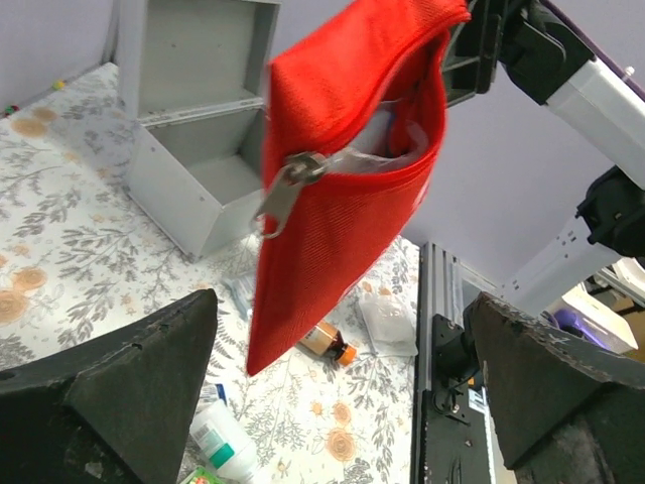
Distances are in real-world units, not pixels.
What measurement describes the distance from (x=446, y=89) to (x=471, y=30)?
0.130 ft

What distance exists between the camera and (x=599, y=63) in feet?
1.19

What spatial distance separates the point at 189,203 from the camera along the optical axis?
0.57 m

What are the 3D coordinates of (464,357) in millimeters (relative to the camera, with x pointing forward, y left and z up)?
(684, -229, -186)

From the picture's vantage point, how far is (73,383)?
0.239 feet

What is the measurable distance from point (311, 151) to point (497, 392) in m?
0.09

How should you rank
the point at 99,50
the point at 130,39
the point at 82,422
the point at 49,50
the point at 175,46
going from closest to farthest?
1. the point at 82,422
2. the point at 130,39
3. the point at 175,46
4. the point at 49,50
5. the point at 99,50

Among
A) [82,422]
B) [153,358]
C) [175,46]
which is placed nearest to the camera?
[82,422]

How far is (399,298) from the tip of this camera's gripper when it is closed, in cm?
66.7

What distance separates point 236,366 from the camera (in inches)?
21.64

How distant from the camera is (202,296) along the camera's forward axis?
13.7cm

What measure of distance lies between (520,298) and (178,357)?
571mm

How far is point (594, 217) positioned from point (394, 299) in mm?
365

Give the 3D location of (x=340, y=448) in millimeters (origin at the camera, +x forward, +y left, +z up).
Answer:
(545, -23, -262)

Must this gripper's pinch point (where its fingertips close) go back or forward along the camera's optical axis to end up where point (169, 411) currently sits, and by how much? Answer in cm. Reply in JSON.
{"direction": "back", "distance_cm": 4.1}

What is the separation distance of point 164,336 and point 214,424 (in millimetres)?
386

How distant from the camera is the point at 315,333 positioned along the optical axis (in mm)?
595

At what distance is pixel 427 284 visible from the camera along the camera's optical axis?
86.5 centimetres

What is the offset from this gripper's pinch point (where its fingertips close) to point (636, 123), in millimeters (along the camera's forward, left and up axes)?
(244, -292, 133)

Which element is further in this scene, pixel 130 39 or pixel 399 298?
pixel 399 298

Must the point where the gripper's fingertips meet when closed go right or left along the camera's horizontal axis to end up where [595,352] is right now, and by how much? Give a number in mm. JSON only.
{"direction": "right", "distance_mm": 52}

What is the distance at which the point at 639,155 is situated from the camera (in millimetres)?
417

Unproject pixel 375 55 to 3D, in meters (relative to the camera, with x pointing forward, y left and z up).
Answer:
(0.167, -0.021, 0.072)

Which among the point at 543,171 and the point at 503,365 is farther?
the point at 543,171

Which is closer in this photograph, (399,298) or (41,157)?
(41,157)

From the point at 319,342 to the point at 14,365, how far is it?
13.33 inches

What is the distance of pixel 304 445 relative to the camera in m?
0.53
